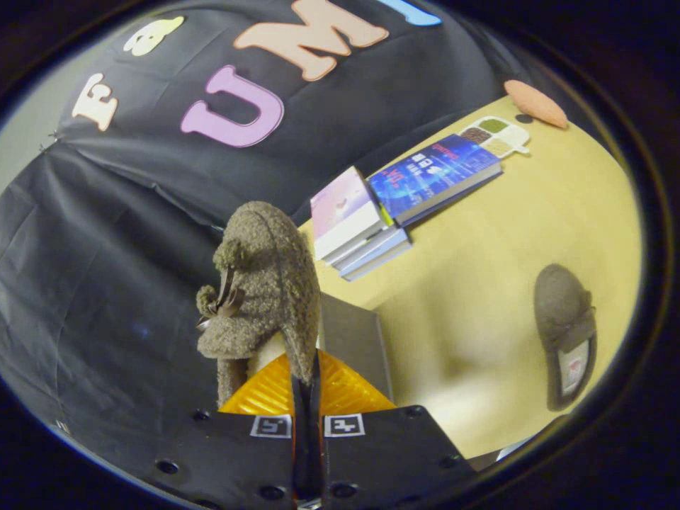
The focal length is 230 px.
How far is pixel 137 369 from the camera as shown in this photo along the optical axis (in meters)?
0.40

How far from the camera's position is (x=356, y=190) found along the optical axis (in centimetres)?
49.9

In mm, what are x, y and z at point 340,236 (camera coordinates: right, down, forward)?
(1, -40, 452)

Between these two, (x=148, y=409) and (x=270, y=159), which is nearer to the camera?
(x=148, y=409)

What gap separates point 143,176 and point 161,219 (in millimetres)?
250

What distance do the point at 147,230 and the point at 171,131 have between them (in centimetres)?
43.4

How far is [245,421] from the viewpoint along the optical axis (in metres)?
0.06

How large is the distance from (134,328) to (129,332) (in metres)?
0.02

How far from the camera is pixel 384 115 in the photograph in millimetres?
589

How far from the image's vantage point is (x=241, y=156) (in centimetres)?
69.4

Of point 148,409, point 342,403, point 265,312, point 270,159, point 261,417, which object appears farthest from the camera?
point 270,159

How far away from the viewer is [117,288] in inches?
18.49

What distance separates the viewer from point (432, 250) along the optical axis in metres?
0.41

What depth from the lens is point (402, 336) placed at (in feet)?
1.18

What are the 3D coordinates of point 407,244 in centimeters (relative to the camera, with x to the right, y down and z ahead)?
(13.1, -2.3, 43.6)

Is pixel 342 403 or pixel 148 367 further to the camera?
pixel 148 367

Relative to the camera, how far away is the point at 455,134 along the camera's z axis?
45.7 centimetres

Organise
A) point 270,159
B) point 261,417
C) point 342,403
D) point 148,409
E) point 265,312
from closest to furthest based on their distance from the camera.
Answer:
point 261,417
point 342,403
point 265,312
point 148,409
point 270,159

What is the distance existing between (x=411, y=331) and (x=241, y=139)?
2.595 ft

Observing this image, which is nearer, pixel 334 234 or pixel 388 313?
pixel 388 313

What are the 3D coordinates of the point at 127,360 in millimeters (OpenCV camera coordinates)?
(-611, 355, 392)

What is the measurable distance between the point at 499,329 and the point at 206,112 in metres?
0.95

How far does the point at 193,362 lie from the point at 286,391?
2.329 ft
